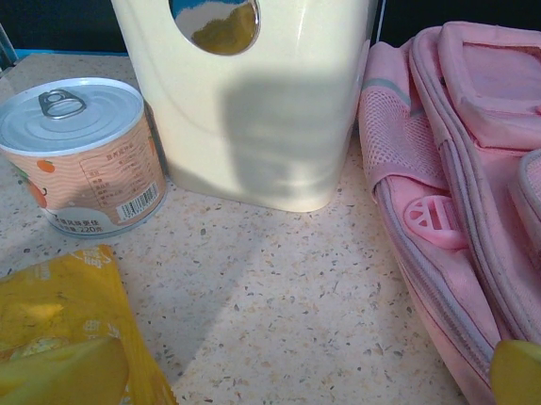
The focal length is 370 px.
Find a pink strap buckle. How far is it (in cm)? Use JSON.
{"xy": [430, 217], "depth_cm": 19.5}
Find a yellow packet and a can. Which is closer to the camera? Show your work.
Yellow packet: pixel (66, 300), depth: about 13.6 cm
Can: pixel (76, 138), depth: about 18.1 cm
Compare the depths: 13.6 < 18.1
Answer: yellow packet
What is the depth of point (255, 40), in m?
0.16
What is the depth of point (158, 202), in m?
0.24
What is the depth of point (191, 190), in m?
0.25
